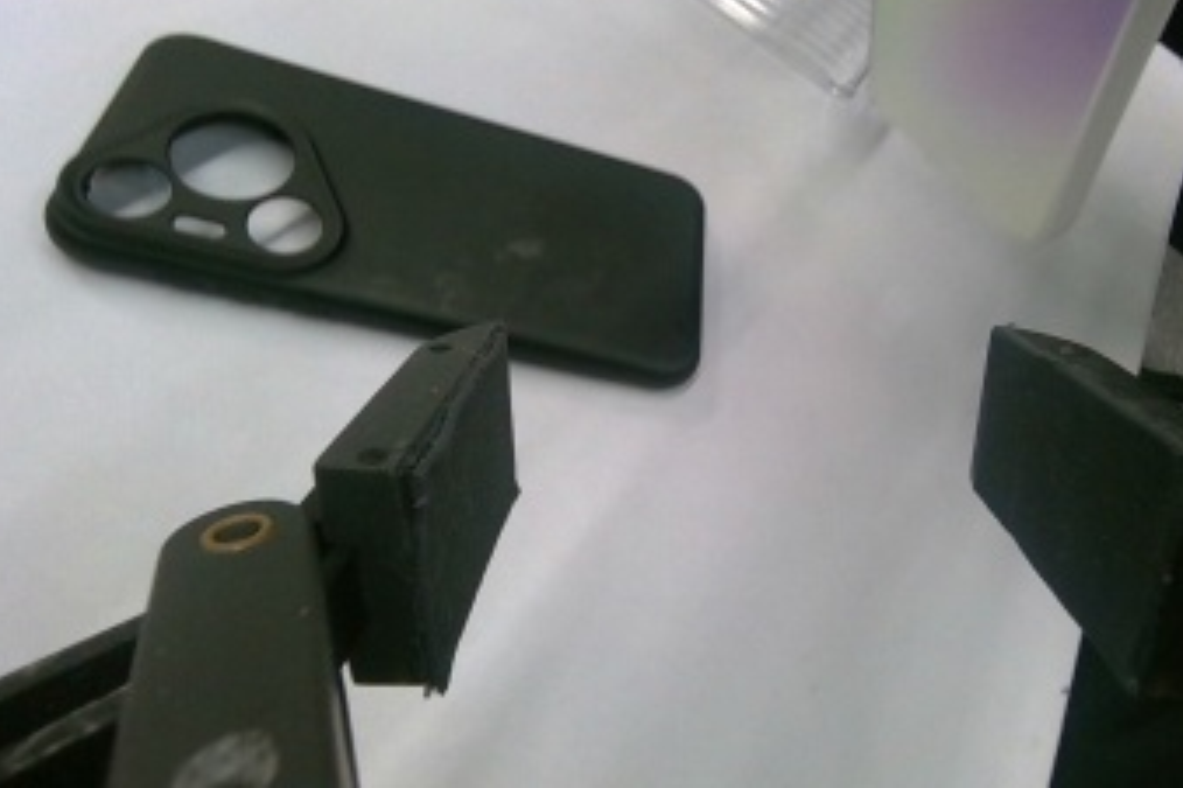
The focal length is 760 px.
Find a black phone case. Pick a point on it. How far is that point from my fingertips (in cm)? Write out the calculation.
Where the fingertips would meet: at (736, 381), depth ≈ 11.2 cm
Black phone case: at (491, 222), depth ≈ 21.4 cm
Forward = object depth - fingertip depth = 21.4 - 11.2 = 10.2 cm
Right of the fingertips ≈ -6.0 cm
Down from the fingertips ≈ -4.3 cm
Total distance = √(forward² + right² + down²) = √(10.2² + (-6.0)² + (-4.3)²) = 12.6 cm
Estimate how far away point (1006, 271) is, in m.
0.298
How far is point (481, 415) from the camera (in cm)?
9.1
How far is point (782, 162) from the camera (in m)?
0.284
